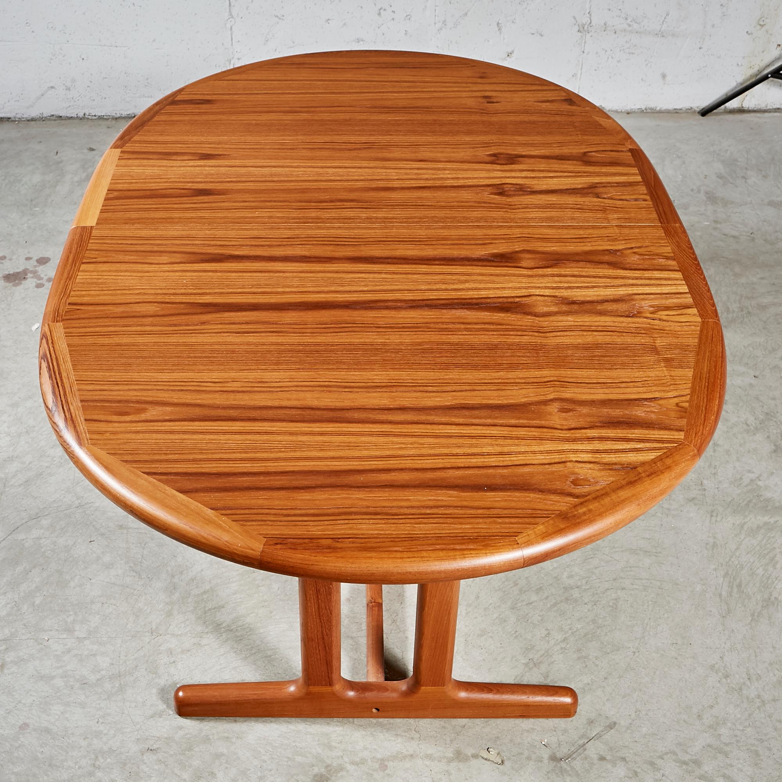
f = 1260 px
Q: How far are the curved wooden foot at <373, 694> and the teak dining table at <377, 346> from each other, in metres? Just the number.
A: 0.73
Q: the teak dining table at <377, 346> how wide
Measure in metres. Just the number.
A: 1.02
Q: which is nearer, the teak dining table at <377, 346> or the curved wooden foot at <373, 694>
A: teak dining table
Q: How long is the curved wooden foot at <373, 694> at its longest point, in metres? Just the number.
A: 0.70
